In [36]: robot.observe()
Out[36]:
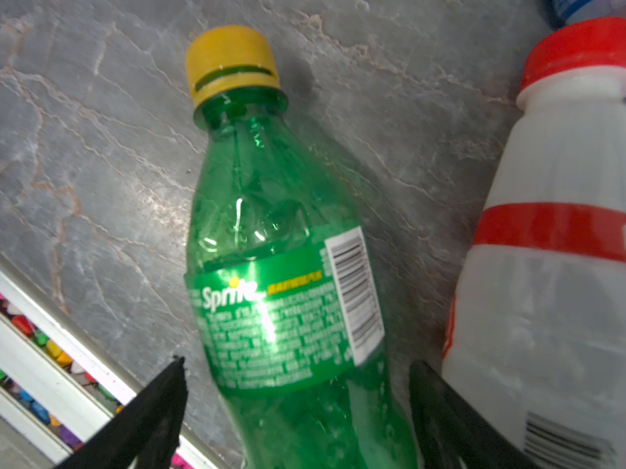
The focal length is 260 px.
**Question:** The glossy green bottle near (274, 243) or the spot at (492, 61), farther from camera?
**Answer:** the spot at (492, 61)

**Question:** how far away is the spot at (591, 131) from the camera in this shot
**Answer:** about 88 mm

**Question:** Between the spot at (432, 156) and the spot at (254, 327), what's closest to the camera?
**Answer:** the spot at (254, 327)

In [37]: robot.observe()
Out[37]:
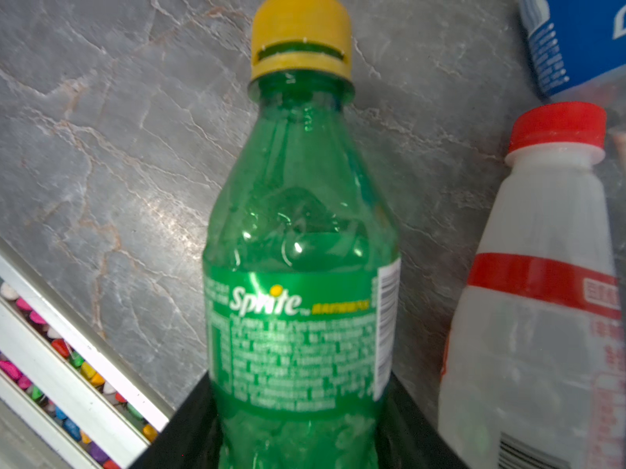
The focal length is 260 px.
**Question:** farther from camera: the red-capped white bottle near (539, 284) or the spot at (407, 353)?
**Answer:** the spot at (407, 353)

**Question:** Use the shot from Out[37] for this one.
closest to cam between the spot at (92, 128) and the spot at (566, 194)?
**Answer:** the spot at (566, 194)

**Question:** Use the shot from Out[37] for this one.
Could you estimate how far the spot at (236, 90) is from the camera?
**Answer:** about 129 mm

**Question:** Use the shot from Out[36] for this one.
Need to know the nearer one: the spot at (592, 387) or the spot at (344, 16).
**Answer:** the spot at (592, 387)

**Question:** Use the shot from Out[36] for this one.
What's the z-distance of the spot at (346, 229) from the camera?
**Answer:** about 73 mm

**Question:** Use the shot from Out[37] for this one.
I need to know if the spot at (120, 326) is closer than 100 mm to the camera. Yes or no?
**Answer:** no

